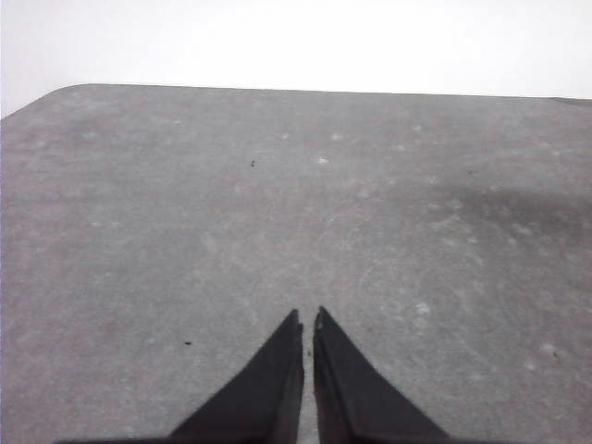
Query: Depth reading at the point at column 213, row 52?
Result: 66.3 cm
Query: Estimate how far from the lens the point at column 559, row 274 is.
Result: 31.8 cm
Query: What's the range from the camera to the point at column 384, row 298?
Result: 29.2 cm
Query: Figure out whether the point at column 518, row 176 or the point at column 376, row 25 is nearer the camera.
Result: The point at column 518, row 176
